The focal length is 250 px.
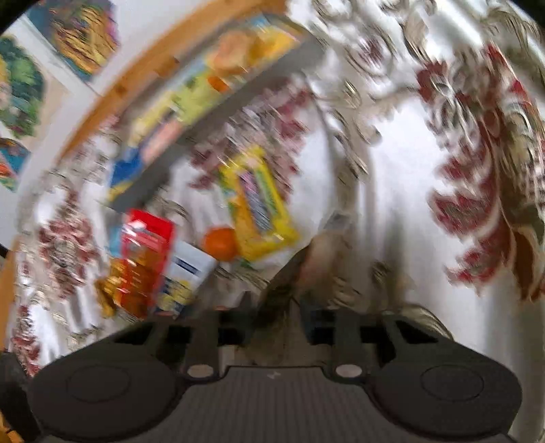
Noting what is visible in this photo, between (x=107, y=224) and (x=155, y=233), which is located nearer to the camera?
(x=155, y=233)

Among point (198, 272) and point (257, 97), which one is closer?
point (198, 272)

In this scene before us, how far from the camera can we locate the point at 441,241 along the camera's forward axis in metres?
0.125

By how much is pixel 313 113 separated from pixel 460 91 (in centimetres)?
14.0

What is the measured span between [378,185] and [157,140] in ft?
0.996

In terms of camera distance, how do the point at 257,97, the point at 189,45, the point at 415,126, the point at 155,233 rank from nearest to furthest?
the point at 415,126, the point at 257,97, the point at 155,233, the point at 189,45

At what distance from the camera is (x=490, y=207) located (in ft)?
0.351

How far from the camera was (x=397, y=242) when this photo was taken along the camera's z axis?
14.3cm

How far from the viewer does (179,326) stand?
0.257 feet

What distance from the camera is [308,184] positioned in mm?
214

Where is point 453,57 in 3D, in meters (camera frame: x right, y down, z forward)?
(0.129, -0.129, 0.112)

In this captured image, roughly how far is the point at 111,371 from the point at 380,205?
0.164 metres

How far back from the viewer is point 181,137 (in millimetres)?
259

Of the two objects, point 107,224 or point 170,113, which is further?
point 170,113

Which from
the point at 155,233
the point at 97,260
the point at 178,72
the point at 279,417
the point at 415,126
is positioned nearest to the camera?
the point at 279,417

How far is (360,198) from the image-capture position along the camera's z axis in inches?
6.27

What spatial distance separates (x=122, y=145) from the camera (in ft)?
1.297

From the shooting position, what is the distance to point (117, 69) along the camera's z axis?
403mm

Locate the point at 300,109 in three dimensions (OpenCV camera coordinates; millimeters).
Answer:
(25, -124, 227)

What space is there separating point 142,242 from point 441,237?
0.986 feet

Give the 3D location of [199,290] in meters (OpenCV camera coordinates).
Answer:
(-0.071, 0.051, 0.225)

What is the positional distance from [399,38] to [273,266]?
0.775ft

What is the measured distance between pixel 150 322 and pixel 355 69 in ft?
0.863
